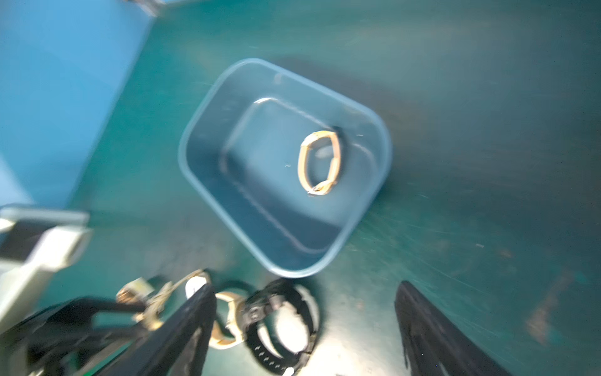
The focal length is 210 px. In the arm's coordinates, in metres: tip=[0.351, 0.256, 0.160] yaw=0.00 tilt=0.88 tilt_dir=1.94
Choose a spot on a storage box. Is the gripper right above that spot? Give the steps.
Storage box: at (195, 169)
Going straight down, the gripper lands at: (359, 279)
Gap right in the picture ≈ -0.178 m
Gap up in the picture ≈ 0.115 m
Picture right, in the arm's axes = (cos(yaw), sin(yaw)) = (cos(0.00), sin(0.00)) = (1.000, 0.000)
Picture up, in the arm's axes = (-sin(yaw), cos(yaw)) = (0.000, 1.000)
Move = gap right * picture right + gap up * picture up = -0.178 * (1.000, 0.000) + 0.115 * (0.000, 1.000) = (-0.178, 0.115) m
Target = tip + move = (0.351, 0.256) + (-0.178, 0.115) = (0.173, 0.371) m
Distance to move = sqrt((-0.178)^2 + 0.115^2) = 0.212 m
Lined up (within 0.02 m)? 0.212 >= 0.02, so no
